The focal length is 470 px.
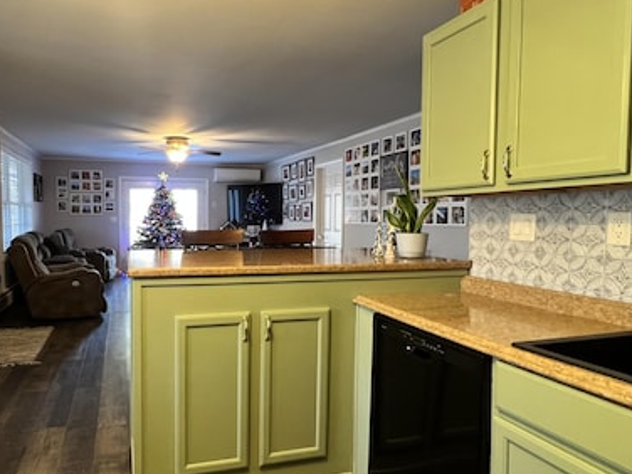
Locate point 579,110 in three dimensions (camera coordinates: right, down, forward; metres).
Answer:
(0.74, -0.37, 1.53)

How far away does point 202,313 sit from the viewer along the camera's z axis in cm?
188

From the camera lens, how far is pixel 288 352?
2043mm

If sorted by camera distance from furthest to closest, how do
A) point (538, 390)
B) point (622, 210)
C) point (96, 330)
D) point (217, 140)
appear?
point (217, 140) > point (96, 330) > point (622, 210) > point (538, 390)

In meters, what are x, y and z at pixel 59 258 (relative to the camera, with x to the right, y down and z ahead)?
(-3.68, 0.30, 6.11)

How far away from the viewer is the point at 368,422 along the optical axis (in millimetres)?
2081

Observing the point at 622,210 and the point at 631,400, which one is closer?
the point at 631,400

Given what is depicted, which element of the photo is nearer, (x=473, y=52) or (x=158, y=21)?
(x=473, y=52)

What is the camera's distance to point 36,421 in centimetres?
248

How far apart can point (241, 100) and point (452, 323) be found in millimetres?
3352

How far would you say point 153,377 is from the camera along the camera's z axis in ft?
6.00

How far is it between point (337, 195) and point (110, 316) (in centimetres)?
375

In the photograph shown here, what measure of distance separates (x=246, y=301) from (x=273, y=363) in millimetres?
303

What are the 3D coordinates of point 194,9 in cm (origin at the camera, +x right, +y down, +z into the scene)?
(-66, -120, 240)

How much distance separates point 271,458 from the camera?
6.68ft

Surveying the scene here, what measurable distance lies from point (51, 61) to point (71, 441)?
2489mm

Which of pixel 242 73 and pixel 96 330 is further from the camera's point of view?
pixel 96 330

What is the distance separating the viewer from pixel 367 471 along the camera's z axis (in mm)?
2109

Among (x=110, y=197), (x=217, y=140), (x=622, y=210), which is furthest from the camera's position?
(x=110, y=197)

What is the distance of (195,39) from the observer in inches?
111

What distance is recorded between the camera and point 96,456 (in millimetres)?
2183

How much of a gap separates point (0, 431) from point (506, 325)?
2.58 metres

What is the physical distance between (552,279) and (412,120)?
145 inches
